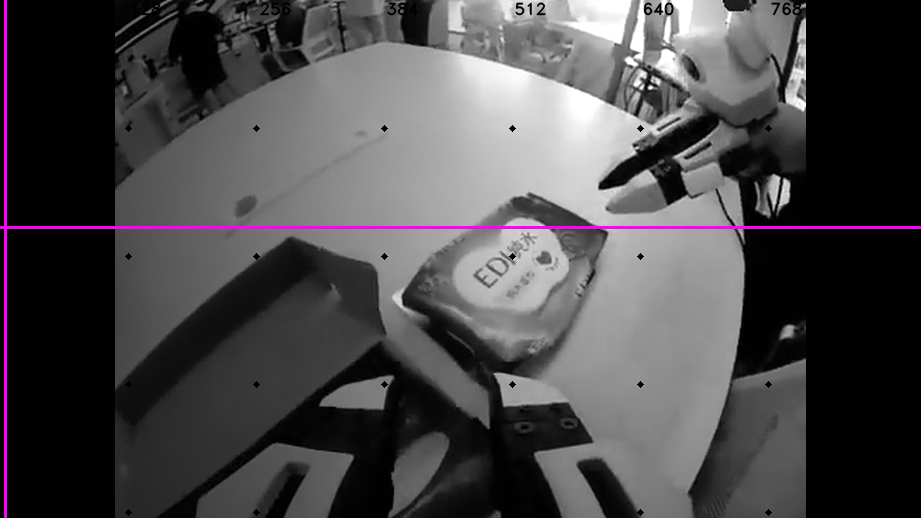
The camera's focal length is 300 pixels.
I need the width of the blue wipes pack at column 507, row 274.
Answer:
11.8 cm
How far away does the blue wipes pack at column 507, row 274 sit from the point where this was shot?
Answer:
23.4 cm
